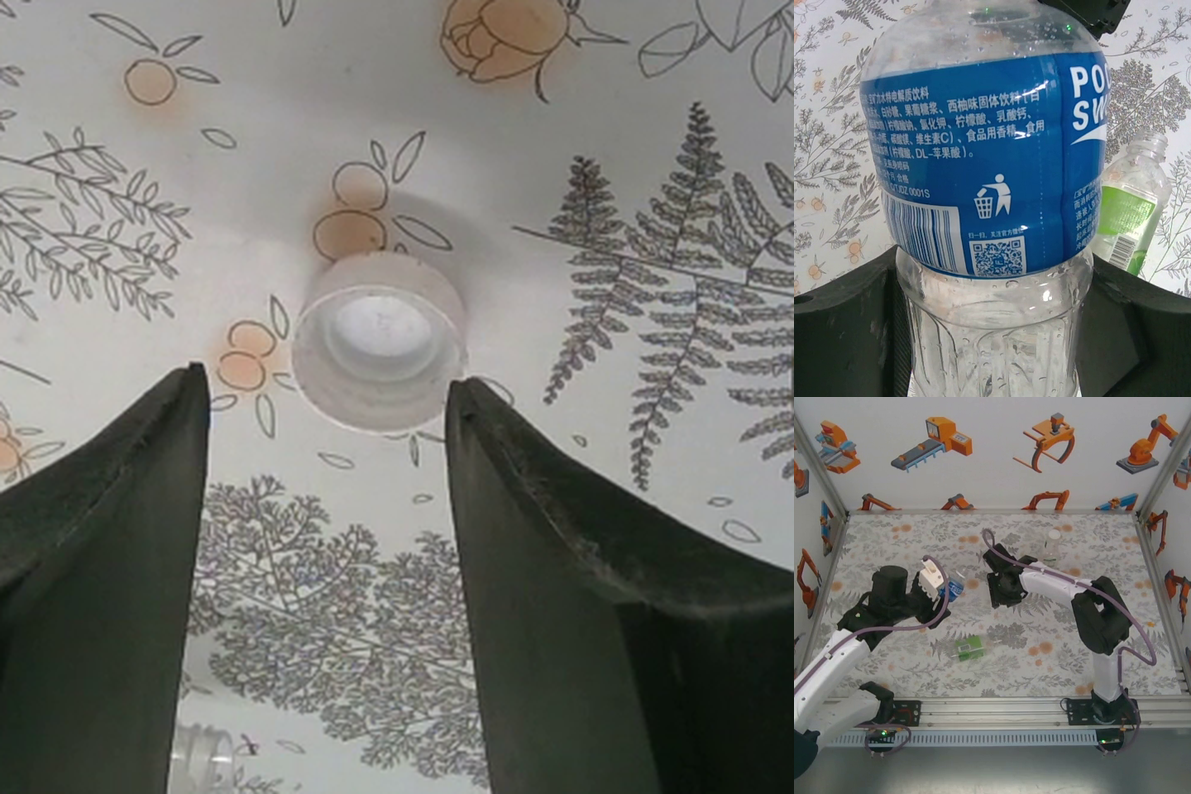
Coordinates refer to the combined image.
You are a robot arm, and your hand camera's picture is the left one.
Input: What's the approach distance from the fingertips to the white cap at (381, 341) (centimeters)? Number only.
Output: 1.9
